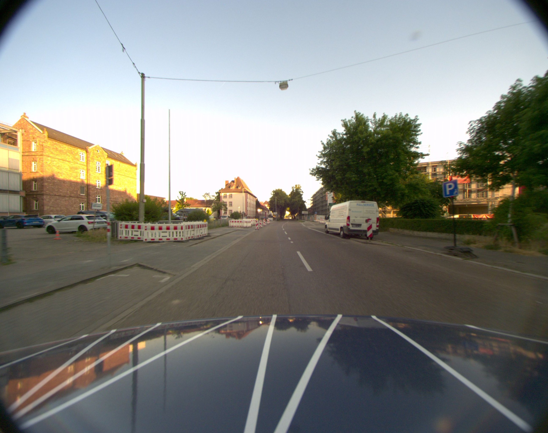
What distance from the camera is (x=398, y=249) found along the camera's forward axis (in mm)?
9483

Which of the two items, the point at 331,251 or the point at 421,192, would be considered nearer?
the point at 331,251

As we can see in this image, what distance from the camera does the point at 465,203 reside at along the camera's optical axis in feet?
133

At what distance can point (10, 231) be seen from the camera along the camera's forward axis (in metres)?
18.3

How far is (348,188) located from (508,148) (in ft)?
35.2

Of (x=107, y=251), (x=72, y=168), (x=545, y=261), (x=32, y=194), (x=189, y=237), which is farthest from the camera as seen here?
(x=72, y=168)

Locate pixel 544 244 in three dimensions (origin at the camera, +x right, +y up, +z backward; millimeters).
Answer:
(10253, -969, -7337)

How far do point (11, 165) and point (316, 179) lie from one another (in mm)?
51382

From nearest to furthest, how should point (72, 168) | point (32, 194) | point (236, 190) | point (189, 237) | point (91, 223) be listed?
point (189, 237) → point (91, 223) → point (32, 194) → point (72, 168) → point (236, 190)

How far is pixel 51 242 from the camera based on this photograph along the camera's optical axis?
10.9m

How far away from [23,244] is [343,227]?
17.8 metres

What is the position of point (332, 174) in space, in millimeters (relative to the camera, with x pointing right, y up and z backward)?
(5349, 4058, -17900)

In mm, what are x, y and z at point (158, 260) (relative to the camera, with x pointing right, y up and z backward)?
(-4501, -1608, -7435)

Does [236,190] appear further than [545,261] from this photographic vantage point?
Yes

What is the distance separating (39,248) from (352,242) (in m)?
16.3

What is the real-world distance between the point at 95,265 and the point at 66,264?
1.09m

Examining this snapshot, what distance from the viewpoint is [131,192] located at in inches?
2275

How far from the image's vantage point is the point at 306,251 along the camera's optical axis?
9131 millimetres

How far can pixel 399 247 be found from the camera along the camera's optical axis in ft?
33.2

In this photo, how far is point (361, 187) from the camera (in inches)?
711

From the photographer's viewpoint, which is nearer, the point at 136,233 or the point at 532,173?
the point at 532,173

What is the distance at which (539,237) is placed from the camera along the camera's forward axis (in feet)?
25.0

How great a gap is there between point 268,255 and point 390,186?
13.8 m
